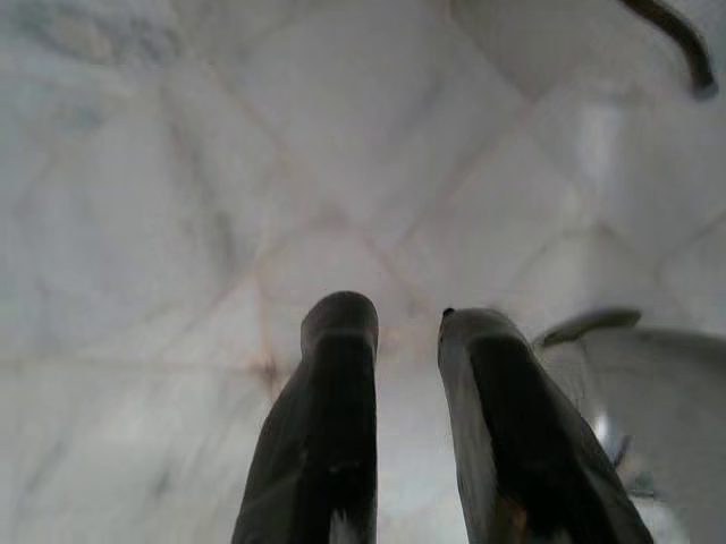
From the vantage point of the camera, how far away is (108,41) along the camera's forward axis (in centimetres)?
65.2

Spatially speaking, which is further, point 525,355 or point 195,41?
point 195,41

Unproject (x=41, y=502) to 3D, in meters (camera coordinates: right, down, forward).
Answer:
(-0.444, 0.316, 0.627)

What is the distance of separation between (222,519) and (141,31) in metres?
0.682

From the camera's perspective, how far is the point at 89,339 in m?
0.632

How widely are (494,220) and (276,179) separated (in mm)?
295

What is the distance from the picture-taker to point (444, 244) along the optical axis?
23.91 inches

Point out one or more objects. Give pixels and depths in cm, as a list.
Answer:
- pale tiled floor [170, 192]: 63.5 cm

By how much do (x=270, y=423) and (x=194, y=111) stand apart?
654 mm

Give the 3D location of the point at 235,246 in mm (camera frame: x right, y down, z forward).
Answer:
(-178, -33, 625)

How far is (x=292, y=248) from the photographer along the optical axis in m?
0.620

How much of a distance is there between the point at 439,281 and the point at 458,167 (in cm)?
15.3

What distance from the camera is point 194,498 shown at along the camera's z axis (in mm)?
615

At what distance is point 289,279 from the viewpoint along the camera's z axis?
0.618 m

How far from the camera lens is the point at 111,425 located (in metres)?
0.625

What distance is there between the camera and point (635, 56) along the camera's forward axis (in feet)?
1.977

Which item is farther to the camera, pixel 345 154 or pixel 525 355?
pixel 345 154

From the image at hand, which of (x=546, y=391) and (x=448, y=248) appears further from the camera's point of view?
(x=448, y=248)
